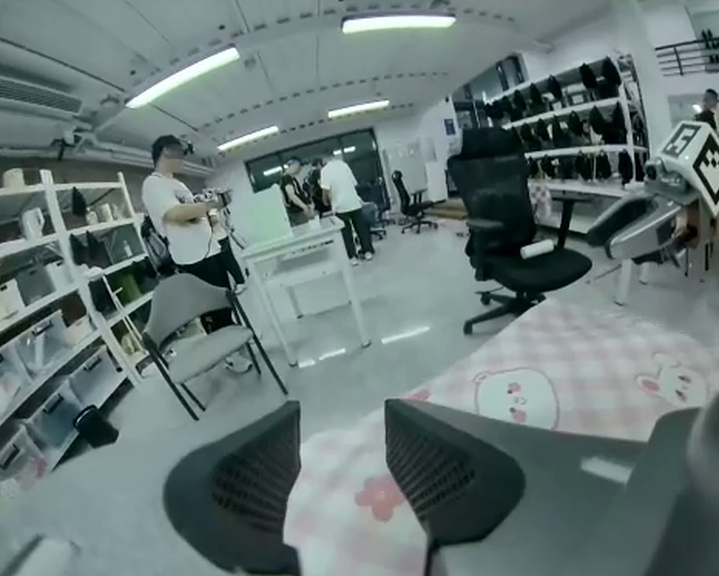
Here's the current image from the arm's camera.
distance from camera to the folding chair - 2.23 m.
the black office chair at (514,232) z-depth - 1.27 m.
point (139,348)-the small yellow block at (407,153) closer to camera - No small yellow block in this image.
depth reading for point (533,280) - 0.92 m.
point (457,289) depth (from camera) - 1.96 m.
